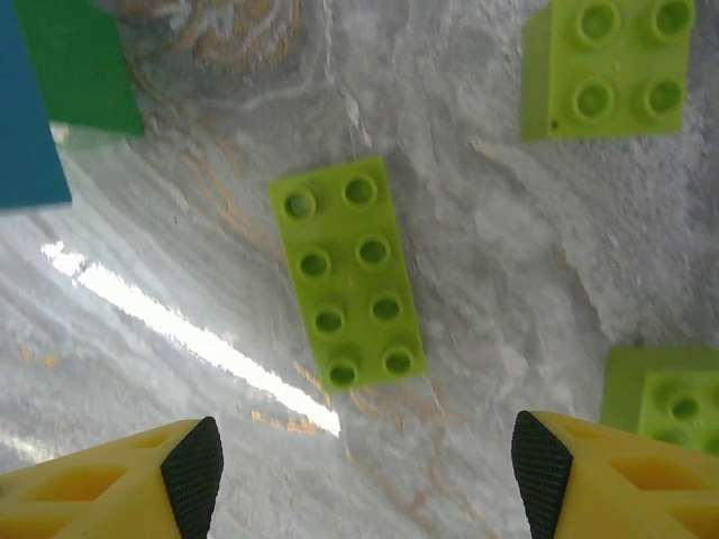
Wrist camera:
(1) In a Ken Burns effect going from the square lime brick at (612, 67) to the long lime brick at (348, 276), does the view drift left or right?
Solution: Left
(2) After rotating the picture half a turn, is the long lime brick at (348, 276) on the right or left of the square lime brick at (612, 67)?
Solution: Right
